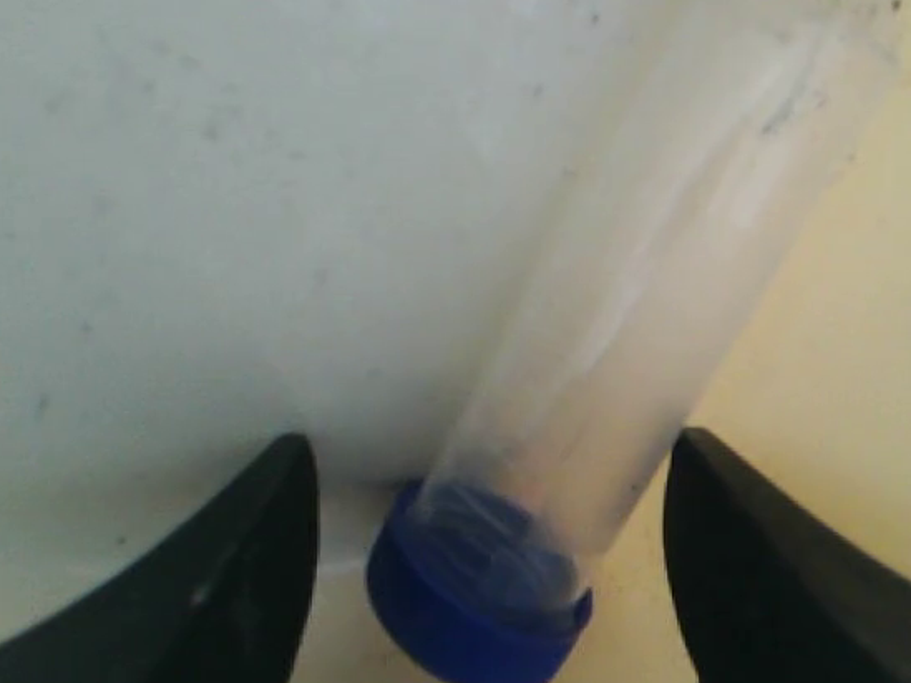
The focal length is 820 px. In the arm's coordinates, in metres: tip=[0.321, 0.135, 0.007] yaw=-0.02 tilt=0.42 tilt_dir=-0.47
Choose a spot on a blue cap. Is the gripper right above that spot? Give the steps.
Blue cap: at (468, 617)
Where the gripper would land: (486, 491)
Error right in the image: about -0.009 m
Error up in the image: about -0.005 m
Image right, in the arm's axes = (cos(yaw), sin(yaw)) = (cos(-0.02), sin(-0.02)) = (1.000, -0.020)
Image up, in the arm's axes = (-sin(yaw), cos(yaw)) = (0.020, 1.000)
Move = error right * image right + error up * image up = -0.009 * (1.000, -0.020) + (-0.005) * (0.020, 1.000) = (-0.009, -0.005) m
Target = tip + move = (0.321, 0.135) + (-0.009, -0.005) = (0.312, 0.130) m
Distance to move = sqrt((-0.009)^2 + (-0.005)^2) = 0.010 m
Lined up (within 0.02 m)? 0.010 < 0.02, so yes
